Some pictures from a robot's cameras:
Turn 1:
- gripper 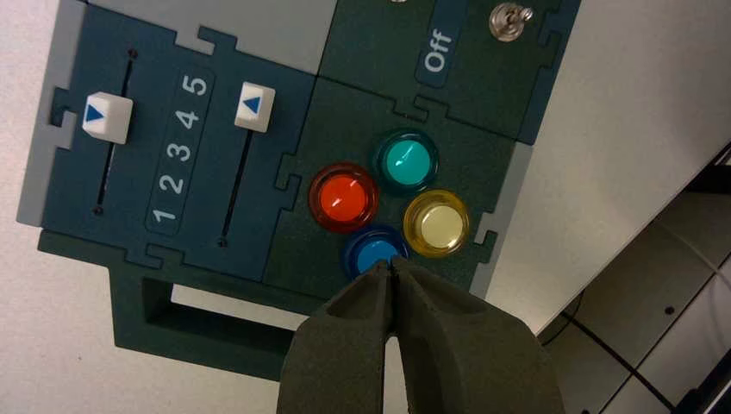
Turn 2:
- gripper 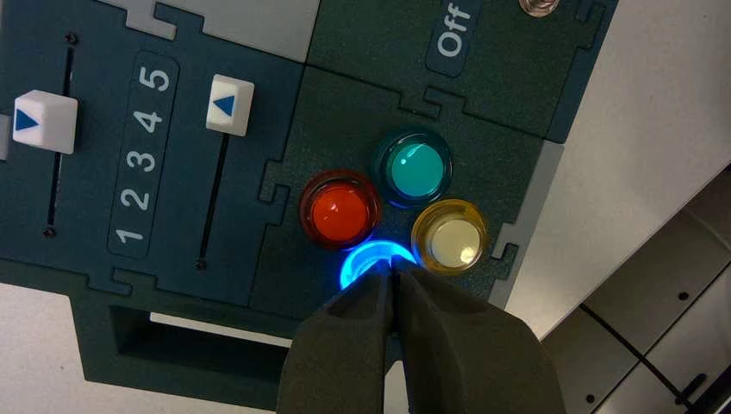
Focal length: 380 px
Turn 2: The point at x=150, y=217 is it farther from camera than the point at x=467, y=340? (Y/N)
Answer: Y.
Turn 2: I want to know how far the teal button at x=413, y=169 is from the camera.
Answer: 141 millimeters.
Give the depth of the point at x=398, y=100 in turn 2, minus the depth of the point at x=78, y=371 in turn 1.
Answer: -117 millimeters.
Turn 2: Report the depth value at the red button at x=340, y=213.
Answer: 142 millimeters.
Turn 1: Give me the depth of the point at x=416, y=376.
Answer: 108 millimeters.
